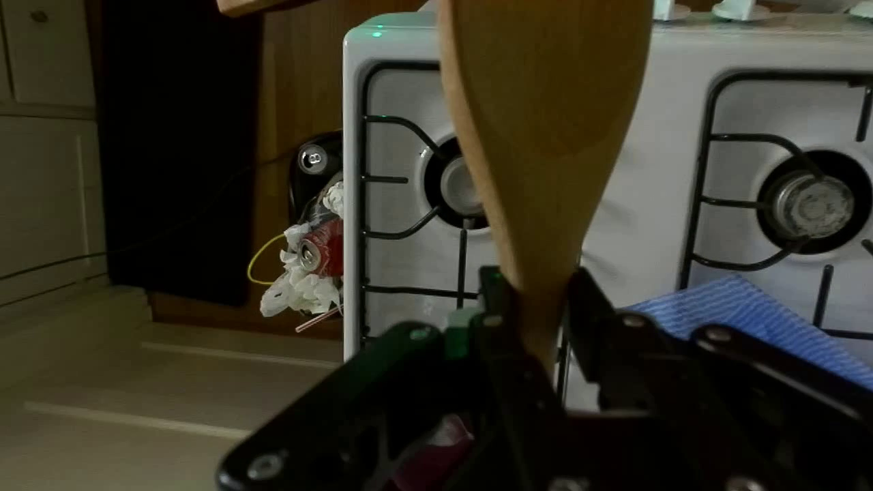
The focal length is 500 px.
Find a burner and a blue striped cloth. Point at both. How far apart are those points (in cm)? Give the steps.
Burner: pixel (820, 210), depth ≈ 47.0 cm
Blue striped cloth: pixel (728, 302), depth ≈ 47.4 cm
Gap across the image ≈ 12.1 cm
Depth gap = 47.4 − 47.0 = 0.4 cm
Total distance = √(gap across the image² + depth gap²) = √(12.1² + 0.4²) = 12.1 cm
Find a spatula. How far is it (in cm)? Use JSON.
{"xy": [547, 130], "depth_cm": 14.0}
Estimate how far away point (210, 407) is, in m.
1.215
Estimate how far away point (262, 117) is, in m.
1.501
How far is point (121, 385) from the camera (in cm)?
129.7
